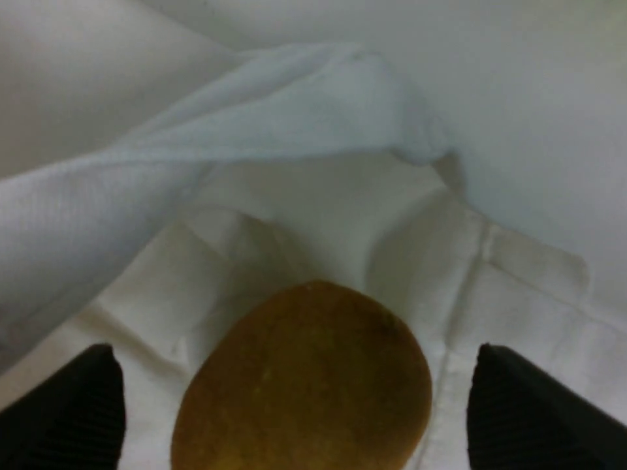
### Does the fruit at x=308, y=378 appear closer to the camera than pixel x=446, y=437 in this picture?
yes

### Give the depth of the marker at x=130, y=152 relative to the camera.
I can't find the marker in this picture.

